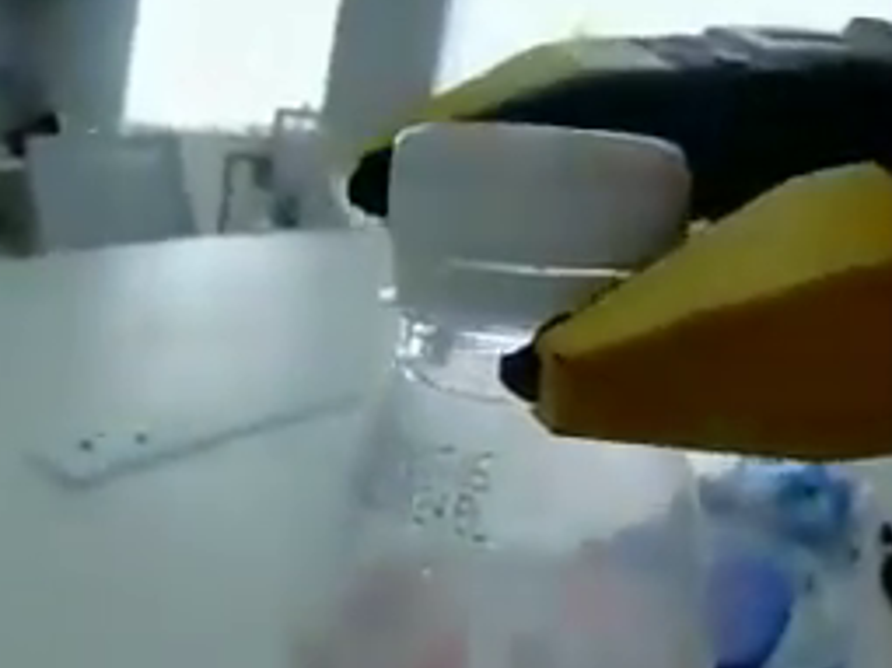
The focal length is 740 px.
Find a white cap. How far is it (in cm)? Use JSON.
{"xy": [519, 218], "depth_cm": 7.5}
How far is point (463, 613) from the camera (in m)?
0.08
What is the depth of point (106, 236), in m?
1.40
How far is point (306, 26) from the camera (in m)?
3.07
